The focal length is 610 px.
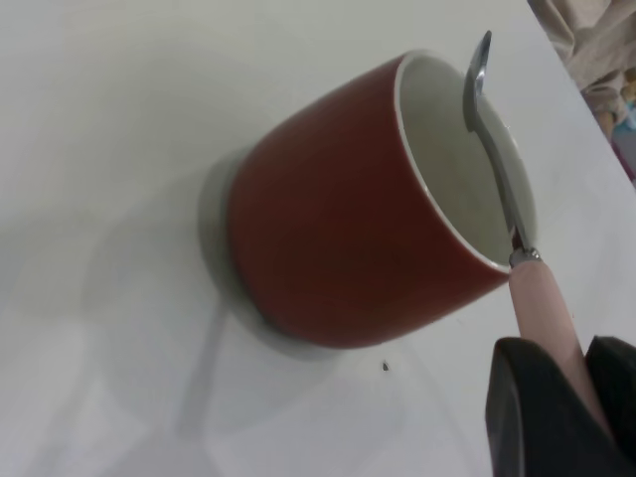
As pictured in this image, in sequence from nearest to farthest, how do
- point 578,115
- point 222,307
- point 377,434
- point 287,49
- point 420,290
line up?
point 420,290
point 222,307
point 377,434
point 287,49
point 578,115

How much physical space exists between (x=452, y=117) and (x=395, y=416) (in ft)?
0.422

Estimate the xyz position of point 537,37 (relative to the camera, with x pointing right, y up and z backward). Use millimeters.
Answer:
(213, 210, -618)

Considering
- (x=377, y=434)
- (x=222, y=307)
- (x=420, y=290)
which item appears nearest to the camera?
(x=420, y=290)

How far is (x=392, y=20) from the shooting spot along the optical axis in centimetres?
40.1

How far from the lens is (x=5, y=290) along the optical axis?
17.1 centimetres

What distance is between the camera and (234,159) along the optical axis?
0.252 metres

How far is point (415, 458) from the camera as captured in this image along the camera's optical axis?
264 mm

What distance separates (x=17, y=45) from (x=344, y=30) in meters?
0.199

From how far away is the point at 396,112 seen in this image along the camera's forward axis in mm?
176

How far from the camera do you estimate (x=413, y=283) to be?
190 mm

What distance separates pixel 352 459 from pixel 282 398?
40 millimetres

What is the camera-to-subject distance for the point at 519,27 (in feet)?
1.923

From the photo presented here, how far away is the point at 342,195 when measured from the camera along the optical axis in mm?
186

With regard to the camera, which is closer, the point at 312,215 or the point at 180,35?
the point at 312,215

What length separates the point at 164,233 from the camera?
21.5 centimetres

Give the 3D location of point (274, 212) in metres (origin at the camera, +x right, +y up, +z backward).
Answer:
(-0.017, 0.011, -0.206)

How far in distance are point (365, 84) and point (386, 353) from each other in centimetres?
13.2

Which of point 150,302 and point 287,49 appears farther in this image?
point 287,49

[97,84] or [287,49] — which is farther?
[287,49]

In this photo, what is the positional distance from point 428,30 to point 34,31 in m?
0.299

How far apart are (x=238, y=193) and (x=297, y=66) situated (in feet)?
0.372

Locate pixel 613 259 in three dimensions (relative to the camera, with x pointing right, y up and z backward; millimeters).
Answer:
(258, -13, -549)
